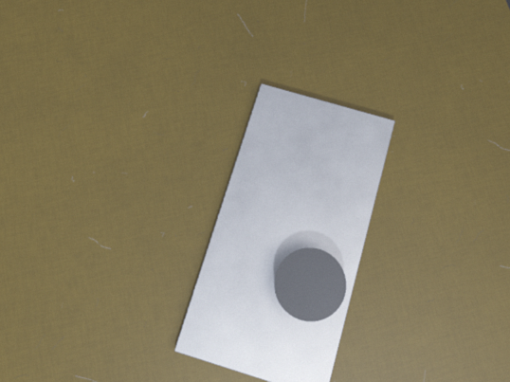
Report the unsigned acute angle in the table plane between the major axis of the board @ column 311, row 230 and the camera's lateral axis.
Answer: 73 degrees
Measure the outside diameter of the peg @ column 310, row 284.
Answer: 4.9 cm
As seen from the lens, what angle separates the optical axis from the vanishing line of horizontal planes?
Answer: 79 degrees
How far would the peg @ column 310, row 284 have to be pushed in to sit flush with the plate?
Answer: 1.8 cm
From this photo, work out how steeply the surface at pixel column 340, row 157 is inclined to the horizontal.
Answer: 0 degrees
